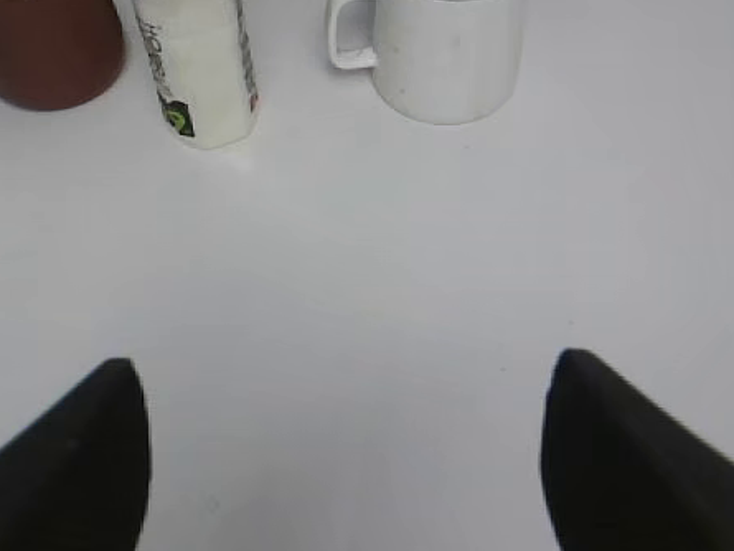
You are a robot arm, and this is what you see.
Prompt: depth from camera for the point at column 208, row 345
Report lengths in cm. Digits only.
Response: 38.8

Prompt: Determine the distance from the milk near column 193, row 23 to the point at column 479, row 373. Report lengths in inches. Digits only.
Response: 8.6

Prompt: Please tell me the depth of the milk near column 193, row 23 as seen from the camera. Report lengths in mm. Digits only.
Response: 394

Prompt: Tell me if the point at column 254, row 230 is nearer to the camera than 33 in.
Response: yes

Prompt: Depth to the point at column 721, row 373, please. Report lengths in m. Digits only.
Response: 0.378

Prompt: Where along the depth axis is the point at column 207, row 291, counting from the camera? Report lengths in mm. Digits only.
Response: 406

